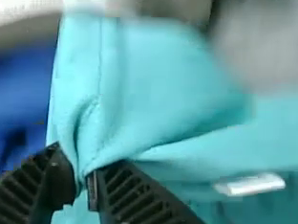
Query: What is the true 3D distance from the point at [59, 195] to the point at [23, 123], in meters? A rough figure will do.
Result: My estimate is 0.07 m.
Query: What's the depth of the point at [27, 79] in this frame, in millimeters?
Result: About 174 mm from the camera.
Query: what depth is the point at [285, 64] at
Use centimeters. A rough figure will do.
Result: Around 24 cm.
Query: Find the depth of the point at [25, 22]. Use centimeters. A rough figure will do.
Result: Approximately 16 cm.
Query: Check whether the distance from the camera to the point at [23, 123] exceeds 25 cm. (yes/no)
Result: No
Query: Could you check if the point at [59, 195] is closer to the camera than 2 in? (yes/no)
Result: No
